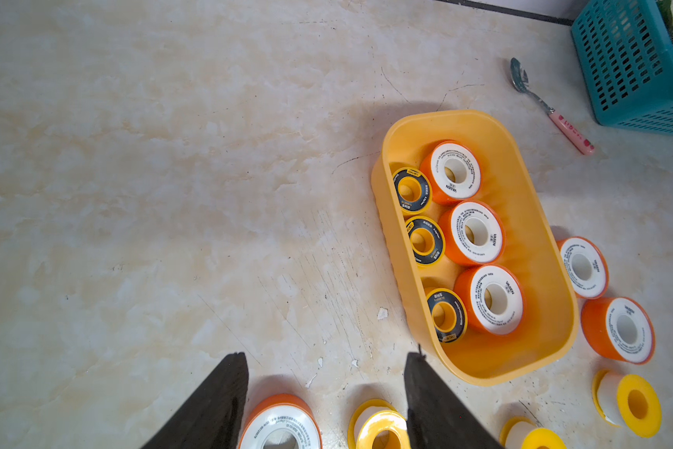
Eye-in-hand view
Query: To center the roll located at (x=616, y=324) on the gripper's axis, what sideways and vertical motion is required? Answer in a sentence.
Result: The sideways and vertical offset from the gripper's axis to the roll located at (x=616, y=324) is 0.350 meters right and 0.149 meters down.
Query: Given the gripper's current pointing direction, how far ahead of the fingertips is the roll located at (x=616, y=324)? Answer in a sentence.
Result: The along-axis distance from the fingertips to the roll located at (x=616, y=324) works out to 0.159 meters.
